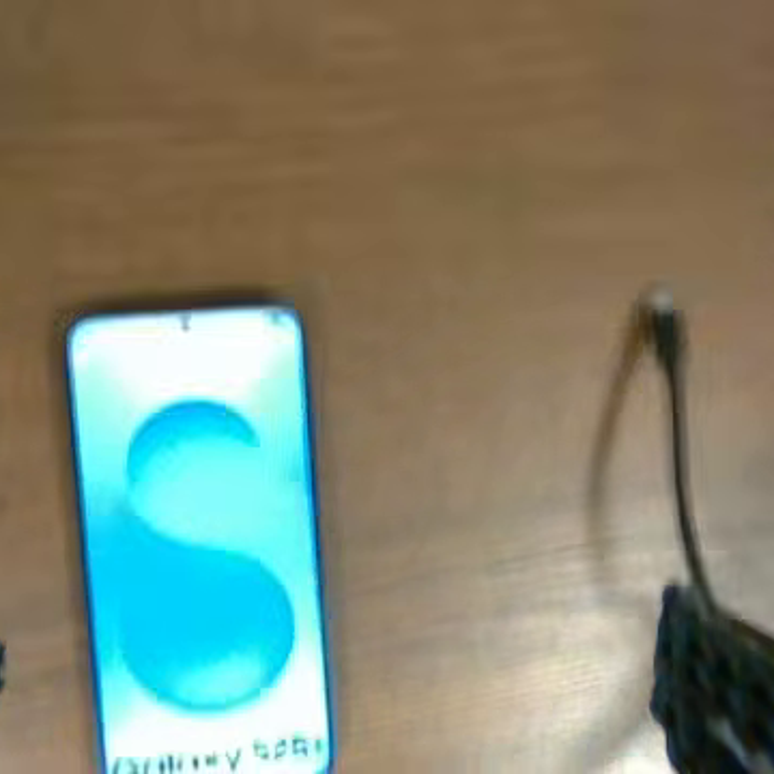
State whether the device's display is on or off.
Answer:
Switched on
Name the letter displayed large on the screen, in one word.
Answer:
S
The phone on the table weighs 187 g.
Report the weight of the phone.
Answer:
187 g
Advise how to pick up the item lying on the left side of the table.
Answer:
Grip it gently by its side edges, without pressing hard on the glass.
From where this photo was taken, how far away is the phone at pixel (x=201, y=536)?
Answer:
22.2 centimeters
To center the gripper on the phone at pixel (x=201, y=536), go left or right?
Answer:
Left
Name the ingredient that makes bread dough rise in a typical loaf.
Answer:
Yeast
